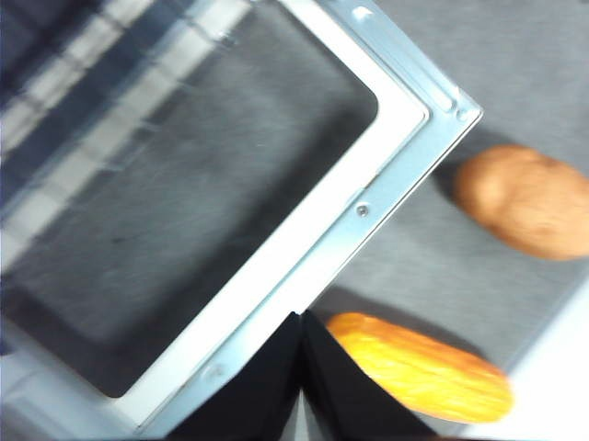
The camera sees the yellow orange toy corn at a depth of 24.2 cm.
